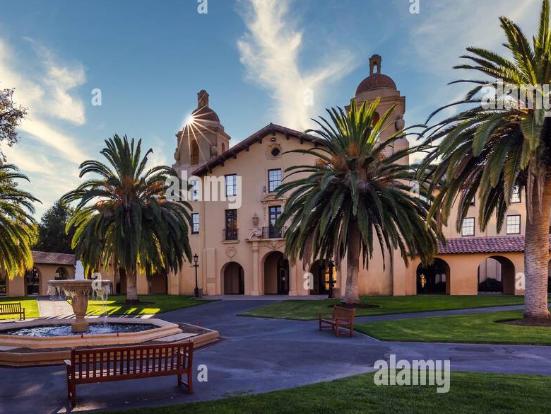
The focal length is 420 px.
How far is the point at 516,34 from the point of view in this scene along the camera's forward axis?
1665 centimetres

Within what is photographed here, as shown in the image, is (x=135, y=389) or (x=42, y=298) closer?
(x=135, y=389)

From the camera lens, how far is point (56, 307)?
24584mm

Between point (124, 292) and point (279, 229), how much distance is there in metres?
23.3

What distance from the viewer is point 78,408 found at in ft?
19.9

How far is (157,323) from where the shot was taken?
13873 millimetres

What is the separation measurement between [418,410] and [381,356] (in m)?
4.81

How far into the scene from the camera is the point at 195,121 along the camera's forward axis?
143ft

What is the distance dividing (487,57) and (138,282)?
33.6 metres

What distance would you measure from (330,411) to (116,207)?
22215 mm

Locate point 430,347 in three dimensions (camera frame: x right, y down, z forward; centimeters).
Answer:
(424, 397, 1260)

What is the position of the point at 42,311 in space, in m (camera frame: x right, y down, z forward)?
(-13.09, 5.83, 21.42)

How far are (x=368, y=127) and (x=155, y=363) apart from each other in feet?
61.3

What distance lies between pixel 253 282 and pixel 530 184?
2276 centimetres

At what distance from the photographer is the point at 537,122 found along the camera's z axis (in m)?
14.8

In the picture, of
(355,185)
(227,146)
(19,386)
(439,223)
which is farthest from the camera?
(227,146)

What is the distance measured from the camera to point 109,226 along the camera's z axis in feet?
81.2

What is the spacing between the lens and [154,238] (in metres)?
25.3

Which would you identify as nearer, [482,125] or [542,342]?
[542,342]

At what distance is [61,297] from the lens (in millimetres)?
35628

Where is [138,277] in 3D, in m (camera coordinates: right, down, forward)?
(-13.71, 7.06, 39.81)

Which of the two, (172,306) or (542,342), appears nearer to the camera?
(542,342)

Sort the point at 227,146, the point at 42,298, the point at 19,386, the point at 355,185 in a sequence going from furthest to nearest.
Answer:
the point at 227,146 → the point at 42,298 → the point at 355,185 → the point at 19,386
